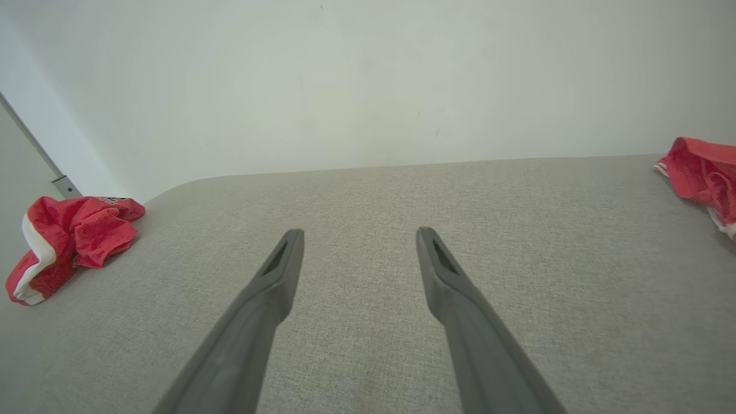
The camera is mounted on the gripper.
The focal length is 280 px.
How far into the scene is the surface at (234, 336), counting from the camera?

around 6.6 cm

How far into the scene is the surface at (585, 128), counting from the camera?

around 47.2 cm

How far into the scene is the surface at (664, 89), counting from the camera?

around 40.8 cm

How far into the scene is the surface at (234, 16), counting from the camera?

around 55.4 cm

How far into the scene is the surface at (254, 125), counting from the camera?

around 68.3 cm

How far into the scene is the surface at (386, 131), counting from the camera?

around 58.7 cm

